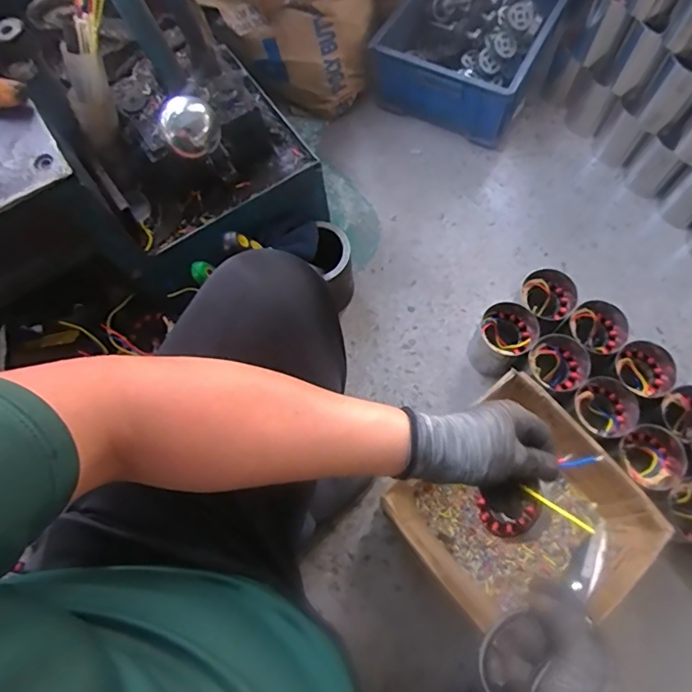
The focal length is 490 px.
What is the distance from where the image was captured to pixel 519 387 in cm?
73.1

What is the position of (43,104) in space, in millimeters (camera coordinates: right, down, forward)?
(-335, -268, 560)

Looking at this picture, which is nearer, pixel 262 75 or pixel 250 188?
pixel 250 188

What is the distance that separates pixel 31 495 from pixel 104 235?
1.400 ft

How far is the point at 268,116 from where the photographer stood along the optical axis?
752 mm

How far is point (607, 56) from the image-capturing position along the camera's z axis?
0.868m

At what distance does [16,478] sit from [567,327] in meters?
0.762

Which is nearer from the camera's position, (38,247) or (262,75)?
(38,247)

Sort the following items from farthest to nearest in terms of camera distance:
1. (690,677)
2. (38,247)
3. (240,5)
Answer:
(240,5) > (690,677) > (38,247)

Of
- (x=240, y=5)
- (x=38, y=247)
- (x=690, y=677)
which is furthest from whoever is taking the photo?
(x=240, y=5)

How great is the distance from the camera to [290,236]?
2.512 ft

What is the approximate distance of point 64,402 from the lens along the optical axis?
0.987ft

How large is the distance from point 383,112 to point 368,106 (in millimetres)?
41

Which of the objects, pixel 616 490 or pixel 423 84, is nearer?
pixel 616 490

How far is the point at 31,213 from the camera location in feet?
1.716

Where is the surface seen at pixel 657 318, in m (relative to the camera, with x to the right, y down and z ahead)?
(0.573, -0.050, 0.874)

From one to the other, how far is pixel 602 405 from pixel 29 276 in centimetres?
81.5

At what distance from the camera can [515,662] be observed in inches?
14.77

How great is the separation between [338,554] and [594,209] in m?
0.814

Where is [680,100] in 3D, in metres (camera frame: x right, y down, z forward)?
(0.557, -0.407, 0.785)

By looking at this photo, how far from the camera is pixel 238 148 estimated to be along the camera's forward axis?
26.76 inches

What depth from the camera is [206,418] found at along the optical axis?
1.118ft

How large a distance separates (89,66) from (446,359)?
0.665 m
